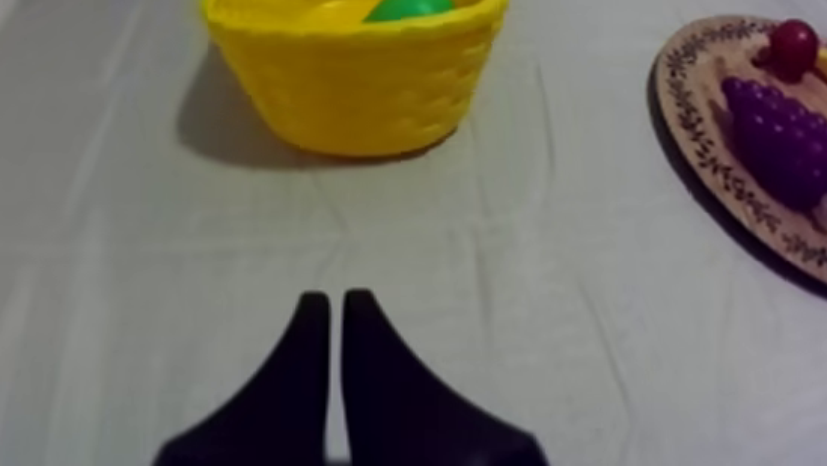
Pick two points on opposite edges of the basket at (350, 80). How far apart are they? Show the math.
Physical size ≈ 17.3 cm
Edge pixels: (208, 28), (499, 28)
Size in pixels = 499 - 208 = 291 px
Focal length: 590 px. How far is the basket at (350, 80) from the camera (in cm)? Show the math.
Distance = focal length × physical size / size in pixels = 590 × 17.3 / 291 = 35.1 cm
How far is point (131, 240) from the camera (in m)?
0.36
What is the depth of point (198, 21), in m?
0.55
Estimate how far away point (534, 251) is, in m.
0.32
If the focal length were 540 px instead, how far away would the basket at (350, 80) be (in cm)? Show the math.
Distance = focal length × physical size / size in pixels = 540 × 17.3 / 291 = 32.1 cm
